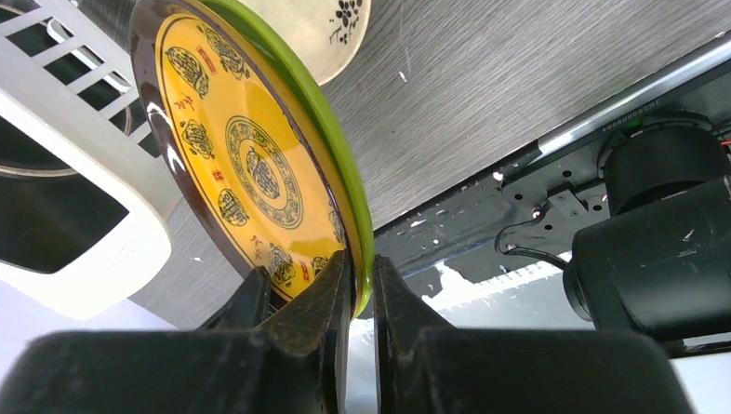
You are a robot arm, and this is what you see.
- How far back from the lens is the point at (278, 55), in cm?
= 11.1
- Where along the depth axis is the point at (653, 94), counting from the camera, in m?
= 0.240
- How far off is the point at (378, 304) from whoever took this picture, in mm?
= 92
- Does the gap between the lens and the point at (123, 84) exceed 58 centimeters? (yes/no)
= no
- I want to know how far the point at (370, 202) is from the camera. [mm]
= 382
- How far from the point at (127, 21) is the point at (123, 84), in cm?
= 10.0
